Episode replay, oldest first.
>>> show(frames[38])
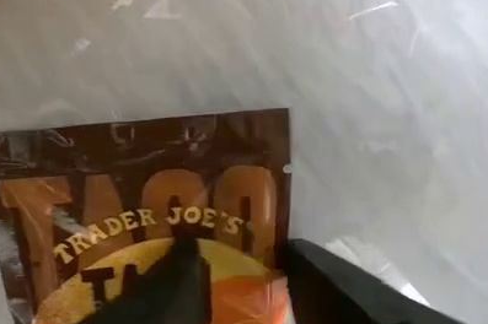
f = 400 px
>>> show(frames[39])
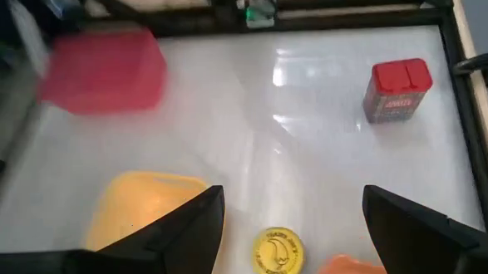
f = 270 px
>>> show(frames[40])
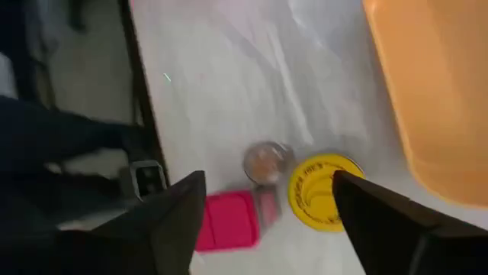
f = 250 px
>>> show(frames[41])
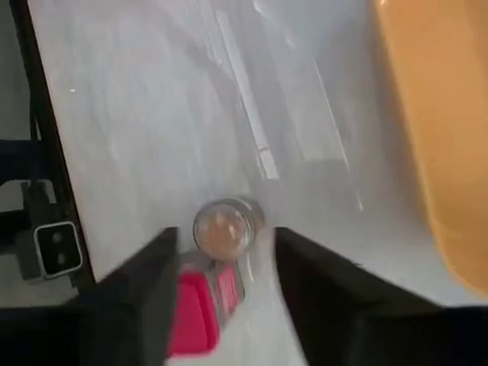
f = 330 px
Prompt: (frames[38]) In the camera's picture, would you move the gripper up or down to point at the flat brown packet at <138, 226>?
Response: Up.

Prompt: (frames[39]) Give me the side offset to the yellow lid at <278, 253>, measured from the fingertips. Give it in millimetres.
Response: Left by 3 mm.

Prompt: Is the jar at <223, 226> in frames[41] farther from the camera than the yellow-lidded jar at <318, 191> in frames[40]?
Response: Yes.

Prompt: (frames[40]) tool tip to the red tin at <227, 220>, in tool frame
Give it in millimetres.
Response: Left by 28 mm, down by 78 mm, forward by 70 mm.

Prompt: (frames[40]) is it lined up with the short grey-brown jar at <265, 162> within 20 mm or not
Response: No.

